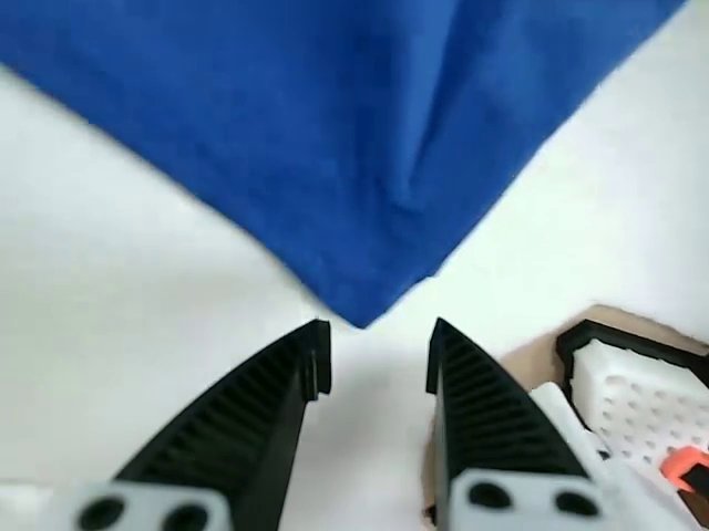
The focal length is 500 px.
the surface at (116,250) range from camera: 17.0 centimeters.
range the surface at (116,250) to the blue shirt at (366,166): 8.9 centimeters.
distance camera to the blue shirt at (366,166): 16.0 centimeters.
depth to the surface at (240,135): 15.5 centimeters.
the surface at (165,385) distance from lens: 19.9 centimeters.
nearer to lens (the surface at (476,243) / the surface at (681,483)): The surface at (476,243).
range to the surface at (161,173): 15.9 centimeters.
